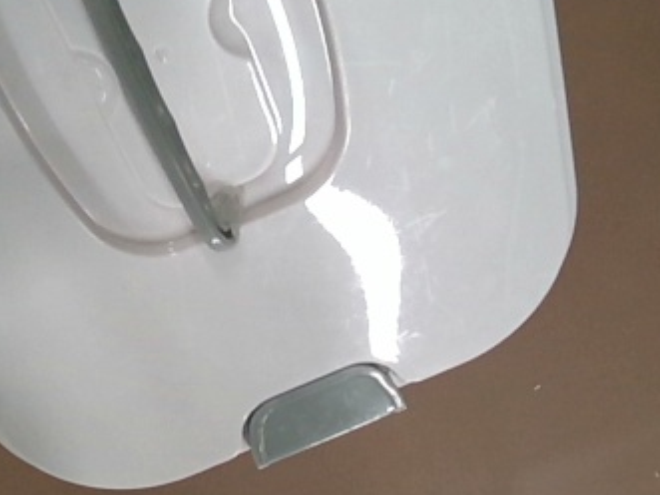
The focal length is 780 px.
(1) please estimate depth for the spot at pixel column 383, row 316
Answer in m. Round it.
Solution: 0.29
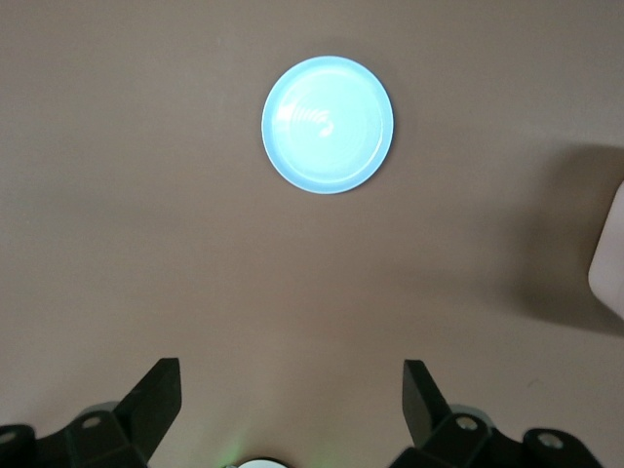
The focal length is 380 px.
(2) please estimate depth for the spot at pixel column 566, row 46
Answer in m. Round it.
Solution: 0.48
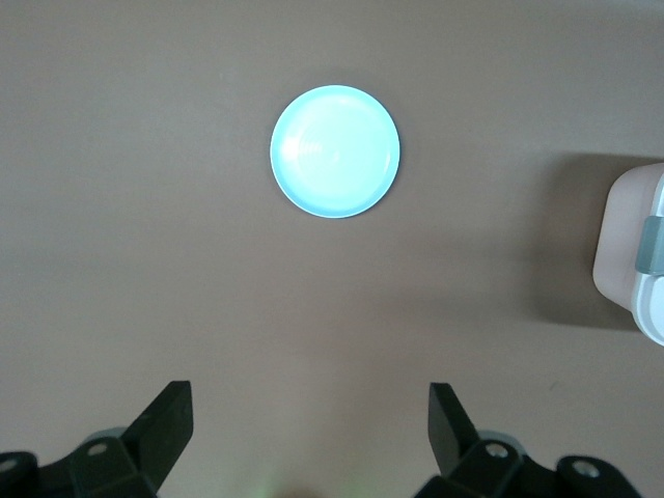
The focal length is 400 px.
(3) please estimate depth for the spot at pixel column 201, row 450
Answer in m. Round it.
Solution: 0.69
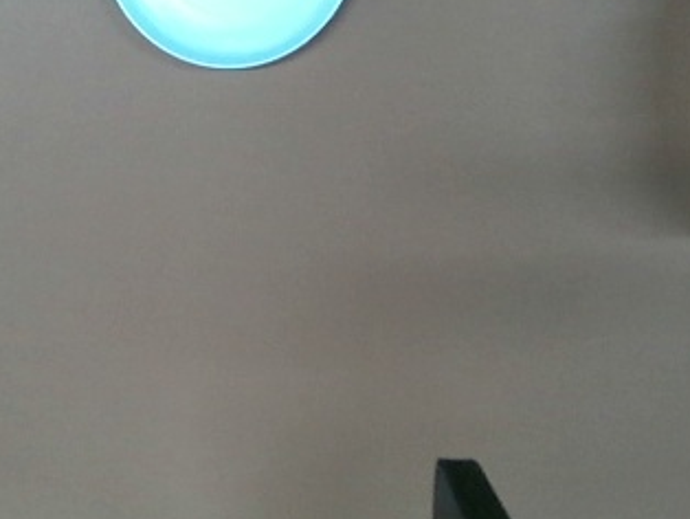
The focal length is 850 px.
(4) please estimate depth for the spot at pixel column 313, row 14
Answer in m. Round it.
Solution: 0.61
